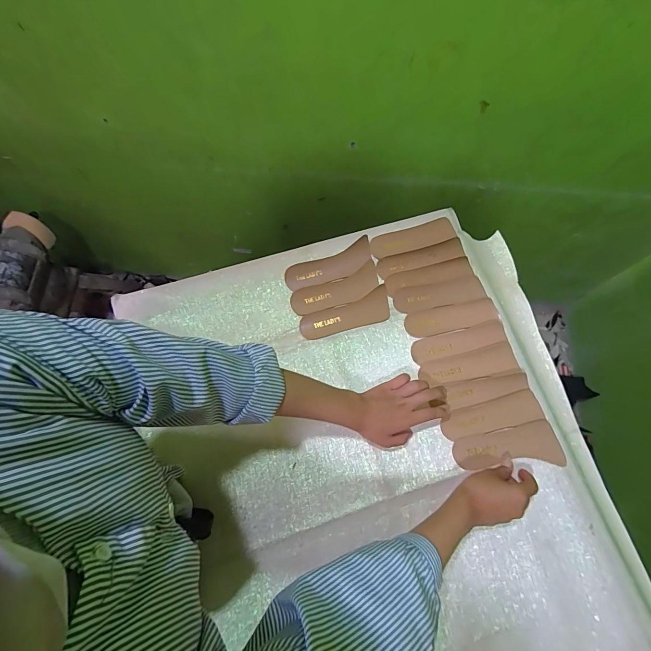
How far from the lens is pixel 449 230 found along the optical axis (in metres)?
0.61

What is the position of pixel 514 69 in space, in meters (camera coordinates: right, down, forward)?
(0.300, -0.407, 0.577)

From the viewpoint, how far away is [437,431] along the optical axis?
21.34 inches

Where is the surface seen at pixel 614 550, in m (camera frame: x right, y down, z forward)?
(0.387, 0.302, 0.486)

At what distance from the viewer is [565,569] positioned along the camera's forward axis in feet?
1.58

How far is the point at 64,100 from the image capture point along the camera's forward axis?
0.71m

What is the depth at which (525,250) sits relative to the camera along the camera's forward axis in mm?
1020

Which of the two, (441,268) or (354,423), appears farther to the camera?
(441,268)

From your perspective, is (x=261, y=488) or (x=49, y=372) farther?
(x=261, y=488)

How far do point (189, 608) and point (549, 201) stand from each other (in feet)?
3.25

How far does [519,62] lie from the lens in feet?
1.86

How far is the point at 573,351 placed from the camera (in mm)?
1287

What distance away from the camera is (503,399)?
550mm

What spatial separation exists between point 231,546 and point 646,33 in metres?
0.92

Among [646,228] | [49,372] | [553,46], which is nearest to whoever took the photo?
[49,372]

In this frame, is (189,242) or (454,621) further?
(189,242)

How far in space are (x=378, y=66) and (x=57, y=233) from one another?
1.04m

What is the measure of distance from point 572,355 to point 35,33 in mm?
1623

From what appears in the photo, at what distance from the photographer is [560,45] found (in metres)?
0.54

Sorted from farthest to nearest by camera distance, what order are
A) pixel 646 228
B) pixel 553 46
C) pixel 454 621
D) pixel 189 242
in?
pixel 189 242 > pixel 646 228 > pixel 553 46 > pixel 454 621

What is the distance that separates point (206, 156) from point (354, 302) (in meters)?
0.54

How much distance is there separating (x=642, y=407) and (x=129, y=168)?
1481 millimetres

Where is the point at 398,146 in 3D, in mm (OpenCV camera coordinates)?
(150, -368, 747)
